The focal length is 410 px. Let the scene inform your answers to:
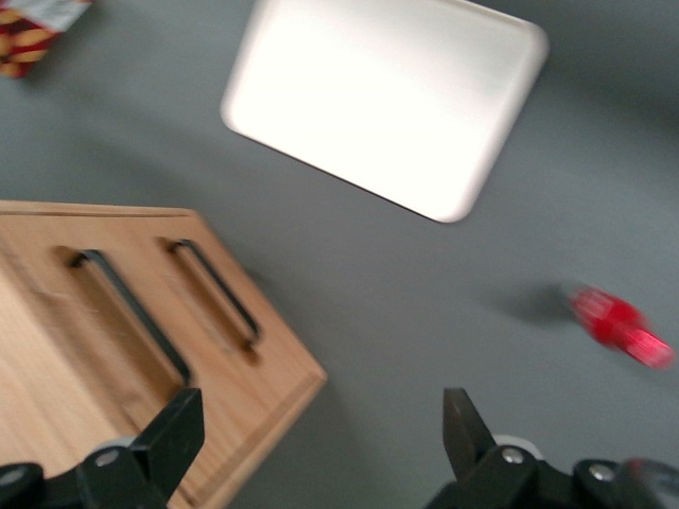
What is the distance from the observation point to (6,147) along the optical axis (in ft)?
2.352

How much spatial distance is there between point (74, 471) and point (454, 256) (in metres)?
0.502

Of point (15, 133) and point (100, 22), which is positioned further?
point (15, 133)

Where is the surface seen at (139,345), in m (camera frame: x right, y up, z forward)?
(-0.192, -0.085, 0.382)

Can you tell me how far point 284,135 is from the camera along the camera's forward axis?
1.922 ft

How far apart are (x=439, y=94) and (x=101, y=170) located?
1.812ft

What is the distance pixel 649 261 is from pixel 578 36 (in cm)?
28.5

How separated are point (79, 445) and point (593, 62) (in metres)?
0.650

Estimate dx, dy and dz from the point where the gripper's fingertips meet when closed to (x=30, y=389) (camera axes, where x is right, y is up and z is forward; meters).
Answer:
(-0.237, -0.053, 0.164)

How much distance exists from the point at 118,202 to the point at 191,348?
1.207 ft

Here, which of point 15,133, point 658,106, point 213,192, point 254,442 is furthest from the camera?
point 15,133

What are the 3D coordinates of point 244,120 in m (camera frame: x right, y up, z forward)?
(-0.146, 0.198, 0.598)

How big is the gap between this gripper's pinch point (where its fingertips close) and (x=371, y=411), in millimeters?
491

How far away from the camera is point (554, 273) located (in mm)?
523

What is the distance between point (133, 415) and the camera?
332 millimetres

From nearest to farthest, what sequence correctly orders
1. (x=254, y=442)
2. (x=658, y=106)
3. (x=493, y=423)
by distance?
1. (x=254, y=442)
2. (x=658, y=106)
3. (x=493, y=423)

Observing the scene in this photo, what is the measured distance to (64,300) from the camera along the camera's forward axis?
353mm

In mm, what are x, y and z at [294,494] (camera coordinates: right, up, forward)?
(-81, -389, 659)

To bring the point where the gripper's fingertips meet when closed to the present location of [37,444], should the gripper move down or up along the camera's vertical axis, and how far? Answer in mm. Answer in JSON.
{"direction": "down", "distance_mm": 95}

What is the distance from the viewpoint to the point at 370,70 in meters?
0.545

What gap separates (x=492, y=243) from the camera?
1.763 ft

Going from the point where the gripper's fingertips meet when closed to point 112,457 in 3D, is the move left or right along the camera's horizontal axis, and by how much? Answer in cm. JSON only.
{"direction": "left", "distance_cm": 4.7}

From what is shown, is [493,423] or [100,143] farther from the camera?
[100,143]

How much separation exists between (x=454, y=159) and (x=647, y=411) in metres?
0.406

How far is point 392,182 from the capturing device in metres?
0.556

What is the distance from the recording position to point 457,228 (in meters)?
0.546

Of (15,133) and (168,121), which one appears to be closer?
(168,121)
